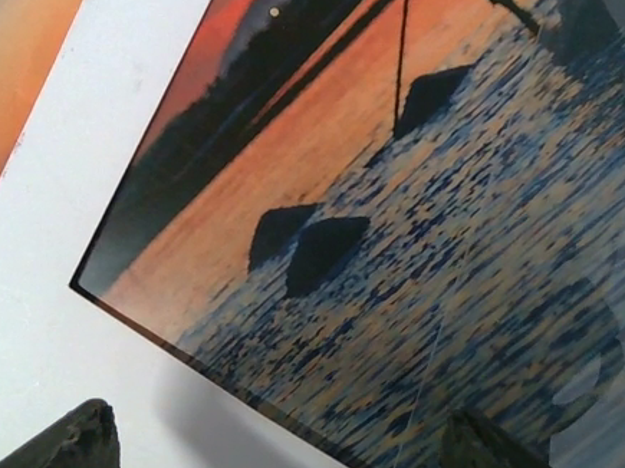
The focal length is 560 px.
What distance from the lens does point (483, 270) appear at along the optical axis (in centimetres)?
10.2

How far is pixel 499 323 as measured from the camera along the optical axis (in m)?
0.10

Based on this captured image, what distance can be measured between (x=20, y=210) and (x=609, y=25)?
0.387ft

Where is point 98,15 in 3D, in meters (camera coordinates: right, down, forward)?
(-0.044, -0.045, 0.112)

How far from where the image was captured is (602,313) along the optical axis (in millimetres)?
99

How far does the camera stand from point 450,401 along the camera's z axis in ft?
0.34

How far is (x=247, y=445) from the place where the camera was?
11.0 cm

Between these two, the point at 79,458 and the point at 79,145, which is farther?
the point at 79,145

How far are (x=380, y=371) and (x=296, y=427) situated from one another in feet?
0.06

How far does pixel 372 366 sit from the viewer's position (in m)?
0.10

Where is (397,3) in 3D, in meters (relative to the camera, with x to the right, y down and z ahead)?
(0.015, -0.042, 0.103)

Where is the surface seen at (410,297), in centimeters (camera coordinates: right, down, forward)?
(1.8, 1.2, 10.4)

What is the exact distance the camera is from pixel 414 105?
0.337 feet

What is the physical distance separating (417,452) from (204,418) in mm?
41

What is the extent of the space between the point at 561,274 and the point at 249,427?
6.4 centimetres

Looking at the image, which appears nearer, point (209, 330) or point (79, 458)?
point (79, 458)

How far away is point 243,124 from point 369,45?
28 millimetres

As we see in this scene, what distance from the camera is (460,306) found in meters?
0.10

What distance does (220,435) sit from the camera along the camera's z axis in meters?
0.11

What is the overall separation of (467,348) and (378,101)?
1.87 inches

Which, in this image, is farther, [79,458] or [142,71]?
[142,71]
